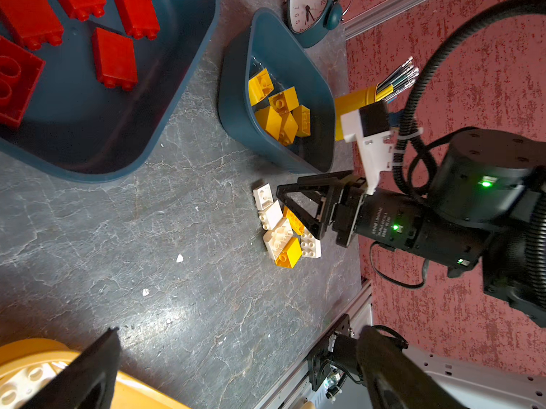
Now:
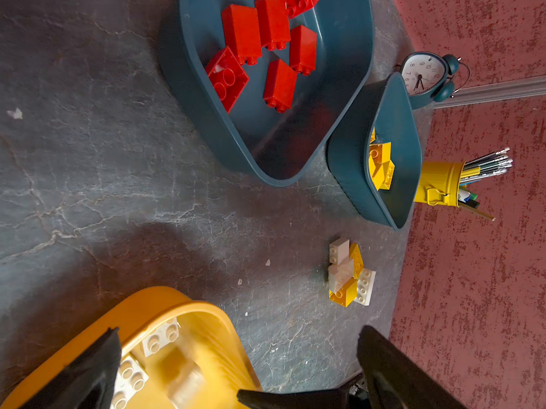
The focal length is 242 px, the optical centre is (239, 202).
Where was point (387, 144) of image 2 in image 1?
[291, 90]
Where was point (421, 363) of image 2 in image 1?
[396, 287]
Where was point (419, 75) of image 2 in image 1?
[306, 6]
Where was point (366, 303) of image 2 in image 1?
[317, 254]
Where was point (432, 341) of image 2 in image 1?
[400, 264]
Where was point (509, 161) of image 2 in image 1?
[416, 69]
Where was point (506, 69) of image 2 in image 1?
out of view
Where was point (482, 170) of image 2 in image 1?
[395, 87]
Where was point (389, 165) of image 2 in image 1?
[302, 110]
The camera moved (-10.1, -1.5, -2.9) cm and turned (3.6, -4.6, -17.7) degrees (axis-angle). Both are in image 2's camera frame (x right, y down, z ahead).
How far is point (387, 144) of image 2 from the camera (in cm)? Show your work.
In image 1: (291, 90)
Lens distortion: small, but non-square pixels can throw off triangulation
Depth ≈ 43.1 cm
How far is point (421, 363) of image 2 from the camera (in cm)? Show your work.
In image 1: (396, 287)
Lens distortion: small, but non-square pixels can throw off triangulation
Depth ≈ 69.7 cm
